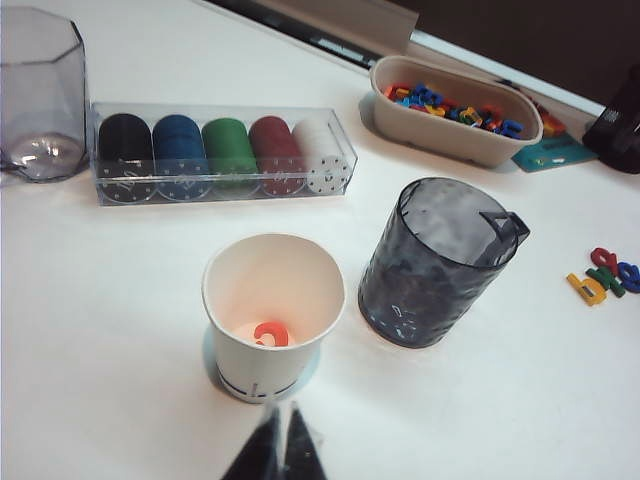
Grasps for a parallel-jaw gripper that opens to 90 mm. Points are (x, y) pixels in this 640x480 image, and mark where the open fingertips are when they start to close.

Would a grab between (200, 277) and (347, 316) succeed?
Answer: Yes

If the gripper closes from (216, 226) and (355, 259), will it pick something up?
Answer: No

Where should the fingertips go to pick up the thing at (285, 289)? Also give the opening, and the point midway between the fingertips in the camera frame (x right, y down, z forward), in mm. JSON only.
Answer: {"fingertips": [[187, 298], [348, 332]], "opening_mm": 90, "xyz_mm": [-31, 42, 250]}

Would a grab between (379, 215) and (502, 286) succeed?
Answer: Yes

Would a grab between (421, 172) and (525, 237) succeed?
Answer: No

